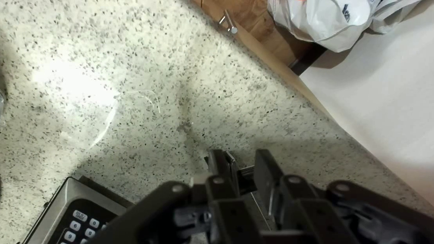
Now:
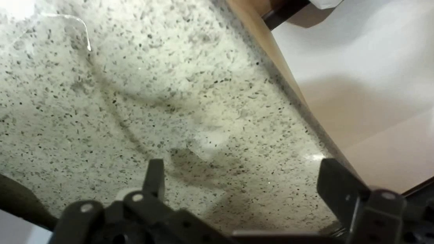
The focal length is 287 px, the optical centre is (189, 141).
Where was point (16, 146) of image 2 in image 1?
[138, 175]
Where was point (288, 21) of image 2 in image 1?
[312, 66]
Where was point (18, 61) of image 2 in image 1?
[147, 118]
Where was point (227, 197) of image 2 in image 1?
hidden
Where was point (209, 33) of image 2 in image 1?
[260, 83]
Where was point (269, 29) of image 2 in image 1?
[297, 74]
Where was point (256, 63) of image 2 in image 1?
[292, 96]
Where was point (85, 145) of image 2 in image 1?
[183, 169]
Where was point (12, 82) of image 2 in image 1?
[142, 131]
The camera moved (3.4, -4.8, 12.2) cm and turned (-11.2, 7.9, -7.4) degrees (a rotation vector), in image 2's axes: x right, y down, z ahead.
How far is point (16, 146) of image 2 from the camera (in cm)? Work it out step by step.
In image 1: (138, 175)
Lens distortion: small
Without the rotation = (138, 175) rotated by (11.2, -7.9, 7.4) degrees = (96, 109)
Parallax in x = 96 - 16 = 80 px
Pixels from centre = 96 - 189 = -93 px
Depth = (focal length * move right - pixels from centre * move ahead) / parallax = (287 * 3.4 - (-93) * 12.2) / 80 = (975.8 - (-1134.6)) / 80 = 2110.4 / 80 = 26.4 cm
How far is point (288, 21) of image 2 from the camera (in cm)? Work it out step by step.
In image 1: (312, 66)
Lens distortion: small
Without the rotation = (312, 66) rotated by (11.2, -7.9, 7.4) degrees = (286, 23)
Parallax in x = 286 - 288 = -2 px, too small to triangulate
Depth: about 94.0 cm
